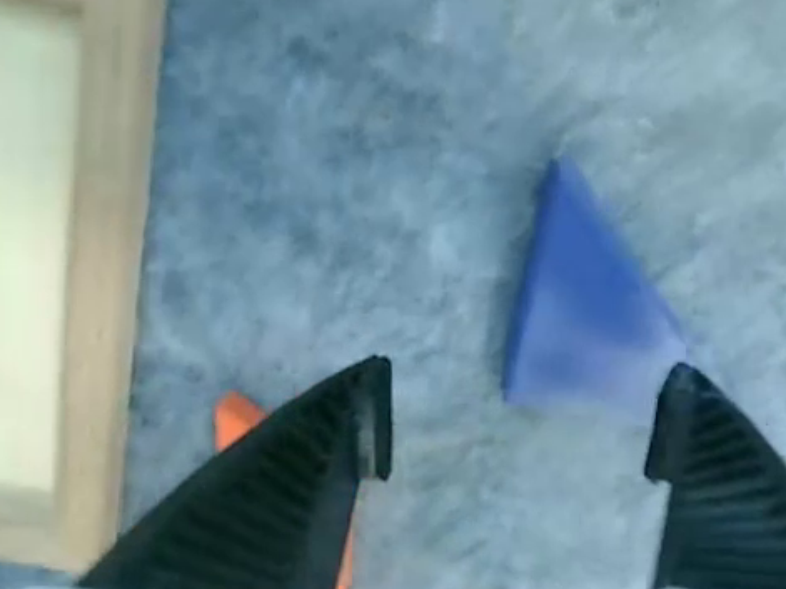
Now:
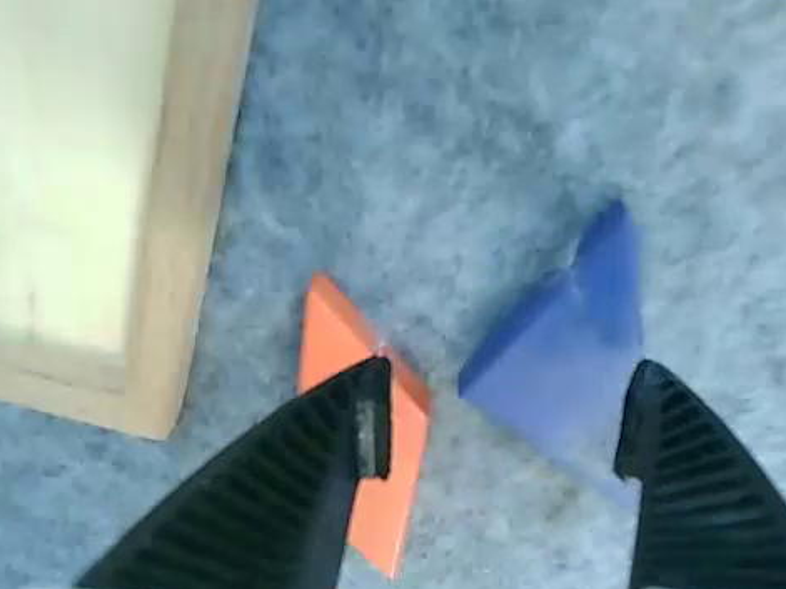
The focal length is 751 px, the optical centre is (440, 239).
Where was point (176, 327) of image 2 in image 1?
[99, 458]
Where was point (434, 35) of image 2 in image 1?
[308, 167]
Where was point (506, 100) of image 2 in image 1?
[379, 215]
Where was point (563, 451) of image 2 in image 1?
[488, 543]
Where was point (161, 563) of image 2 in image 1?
on the gripper
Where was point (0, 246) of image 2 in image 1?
out of view
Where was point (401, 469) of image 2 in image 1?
hidden
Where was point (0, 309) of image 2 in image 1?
out of view
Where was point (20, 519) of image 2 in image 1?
out of view
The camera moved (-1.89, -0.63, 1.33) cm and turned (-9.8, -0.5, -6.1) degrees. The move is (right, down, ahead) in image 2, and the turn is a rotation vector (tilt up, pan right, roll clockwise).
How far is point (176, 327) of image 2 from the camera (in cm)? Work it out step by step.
In image 1: (99, 458)
Lens distortion: small
With the camera's turn undone = (99, 458) rotated by (9.8, 0.5, 6.1) degrees = (103, 288)
Parallax in x = 103 - 176 = -73 px
Pixels from centre = 103 - 440 = -337 px
Depth = (focal length * move right - pixels from centre * move ahead) / parallax = (751 * (-1.89) - (-337) * 1.33) / (-73) = (-1419.39 - (-448.21)) / (-73) = -971.18 / (-73) = 13.3 cm
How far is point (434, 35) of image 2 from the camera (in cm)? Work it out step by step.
In image 1: (308, 167)
Lens distortion: small
With the camera's turn undone = (308, 167) rotated by (9.8, 0.5, 6.1) degrees = (326, 20)
Parallax in x = 326 - 434 = -108 px
Pixels from centre = 326 - 440 = -114 px
Depth = (focal length * move right - pixels from centre * move ahead) / parallax = (751 * (-1.89) - (-114) * 1.33) / (-108) = (-1419.39 - (-151.62)) / (-108) = -1267.77 / (-108) = 11.7 cm
